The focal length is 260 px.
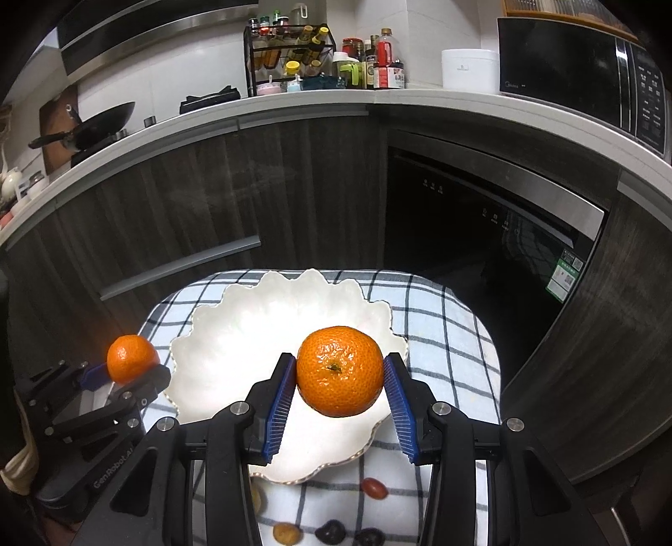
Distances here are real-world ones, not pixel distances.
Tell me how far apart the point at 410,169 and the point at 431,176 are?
8.4cm

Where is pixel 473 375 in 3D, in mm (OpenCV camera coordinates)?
(173, 111, 290)

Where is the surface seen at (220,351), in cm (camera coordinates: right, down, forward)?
(-16.5, 8.5, 32.4)

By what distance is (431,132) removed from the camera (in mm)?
482

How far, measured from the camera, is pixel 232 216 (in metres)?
0.64

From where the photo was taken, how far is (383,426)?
0.26m

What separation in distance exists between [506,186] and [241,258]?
699 mm

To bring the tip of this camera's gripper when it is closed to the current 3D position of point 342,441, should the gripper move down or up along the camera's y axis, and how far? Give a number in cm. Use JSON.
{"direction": "down", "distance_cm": 11.7}

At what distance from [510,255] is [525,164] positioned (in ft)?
0.57

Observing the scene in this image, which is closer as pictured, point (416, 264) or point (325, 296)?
point (325, 296)

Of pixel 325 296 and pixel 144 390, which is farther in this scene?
pixel 325 296

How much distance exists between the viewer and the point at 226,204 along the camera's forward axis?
616mm

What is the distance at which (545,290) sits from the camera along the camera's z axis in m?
0.35

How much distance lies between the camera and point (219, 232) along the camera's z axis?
0.66m

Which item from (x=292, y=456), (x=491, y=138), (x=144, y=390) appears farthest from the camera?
(x=491, y=138)

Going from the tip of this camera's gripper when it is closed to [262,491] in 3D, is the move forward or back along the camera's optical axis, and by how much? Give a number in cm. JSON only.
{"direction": "forward", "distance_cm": 7.2}

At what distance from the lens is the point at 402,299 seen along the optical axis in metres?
0.41

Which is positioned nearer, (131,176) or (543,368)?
(543,368)

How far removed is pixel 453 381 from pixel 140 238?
2.573 ft

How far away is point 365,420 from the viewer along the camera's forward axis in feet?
0.80

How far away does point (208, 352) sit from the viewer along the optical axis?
310 millimetres

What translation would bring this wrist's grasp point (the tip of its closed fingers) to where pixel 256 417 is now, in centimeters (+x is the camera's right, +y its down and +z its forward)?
(-2.7, 0.3, -5.9)

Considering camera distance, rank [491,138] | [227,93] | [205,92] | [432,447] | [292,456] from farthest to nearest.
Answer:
[205,92] → [227,93] → [491,138] → [292,456] → [432,447]

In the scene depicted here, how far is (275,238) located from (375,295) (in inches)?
17.21

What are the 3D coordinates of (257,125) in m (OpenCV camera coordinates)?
(-0.202, -0.404, 0.522)

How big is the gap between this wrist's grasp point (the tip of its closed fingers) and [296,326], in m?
0.25

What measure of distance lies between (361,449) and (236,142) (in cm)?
66.0
